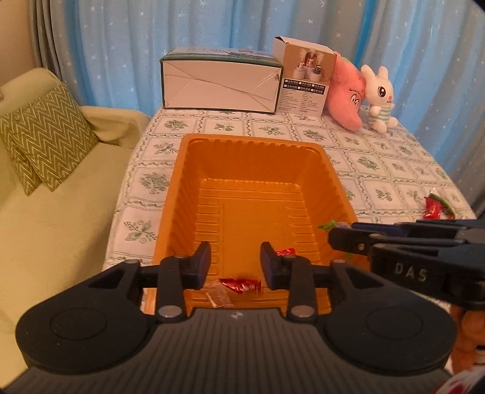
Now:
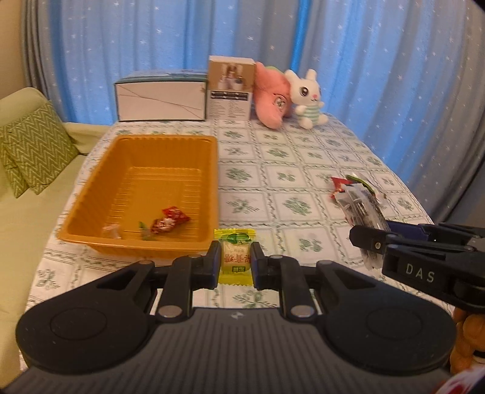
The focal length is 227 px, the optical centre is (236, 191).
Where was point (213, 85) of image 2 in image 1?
[288, 73]
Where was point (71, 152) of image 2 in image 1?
[90, 140]
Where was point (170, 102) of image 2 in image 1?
[235, 89]
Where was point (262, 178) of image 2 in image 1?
[364, 198]
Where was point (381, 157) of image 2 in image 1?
hidden
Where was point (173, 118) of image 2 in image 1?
[237, 107]
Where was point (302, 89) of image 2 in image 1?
[380, 89]
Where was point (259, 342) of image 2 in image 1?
on the gripper
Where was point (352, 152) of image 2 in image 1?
[423, 162]
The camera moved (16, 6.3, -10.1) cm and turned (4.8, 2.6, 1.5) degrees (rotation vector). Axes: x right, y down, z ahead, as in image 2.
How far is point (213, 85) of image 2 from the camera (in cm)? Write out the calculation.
In image 1: (288, 73)
Lens distortion: too large to triangulate
Depth by eye: about 60.4 cm
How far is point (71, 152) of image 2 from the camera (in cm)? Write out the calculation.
In image 1: (90, 140)
Lens distortion: too large to triangulate
Depth by eye: about 97.9 cm
